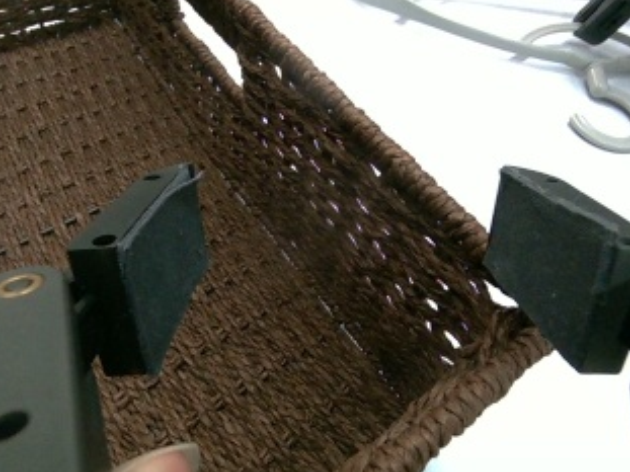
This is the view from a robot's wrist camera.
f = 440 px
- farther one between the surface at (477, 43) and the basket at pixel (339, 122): The surface at (477, 43).
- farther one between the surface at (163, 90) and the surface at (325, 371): The surface at (163, 90).
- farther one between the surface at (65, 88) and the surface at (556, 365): The surface at (65, 88).
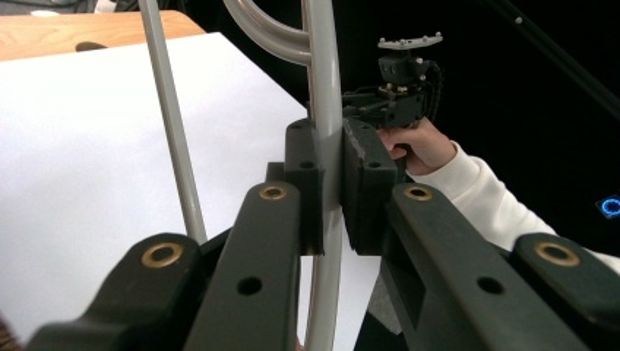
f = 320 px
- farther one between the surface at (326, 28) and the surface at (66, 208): The surface at (66, 208).
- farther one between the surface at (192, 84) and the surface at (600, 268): The surface at (192, 84).
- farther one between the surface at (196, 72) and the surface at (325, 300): The surface at (196, 72).
